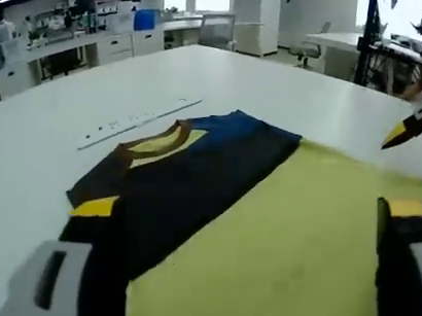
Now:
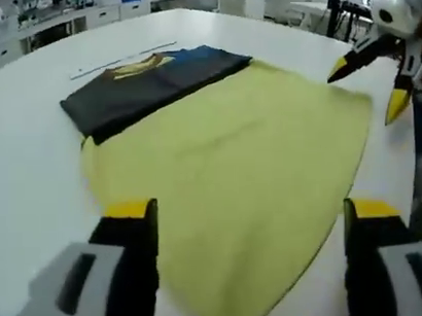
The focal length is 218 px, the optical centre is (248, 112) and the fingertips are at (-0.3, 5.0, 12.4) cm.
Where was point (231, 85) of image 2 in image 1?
[280, 182]
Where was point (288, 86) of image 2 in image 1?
[347, 179]
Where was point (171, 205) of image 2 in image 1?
out of view
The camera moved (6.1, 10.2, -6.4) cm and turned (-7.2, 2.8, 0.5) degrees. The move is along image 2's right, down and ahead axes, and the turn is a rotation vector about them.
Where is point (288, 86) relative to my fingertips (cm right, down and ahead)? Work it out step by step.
Same point in image 1: (347, 179)
Lens distortion: too large to triangulate
Estimated depth: about 35.6 cm
Right of the camera = (x - centre x) * depth / focal length = (288 - 248) * 35.6 / 218 = 6.5 cm
Down from the camera = (y - centre y) * depth / focal length = (86 - 112) * 35.6 / 218 = -4.2 cm
From the fingertips = (right, down, depth) - fingertips = (6.5, -4.2, 35.6) - (-0.3, 5.0, 12.4) = (6.8, -9.2, 23.2) cm
Between the fingers? no
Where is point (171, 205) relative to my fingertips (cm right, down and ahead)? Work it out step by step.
Same point in image 1: out of view, so can't triangulate
Estimated depth: about 16.2 cm
Right of the camera: about -6.5 cm
Down from the camera: about 7.8 cm
From the fingertips = (right, down, depth) - fingertips = (-6.5, 7.8, 16.2) - (-0.3, 5.0, 12.4) = (-6.2, 2.8, 3.8) cm
Between the fingers? no
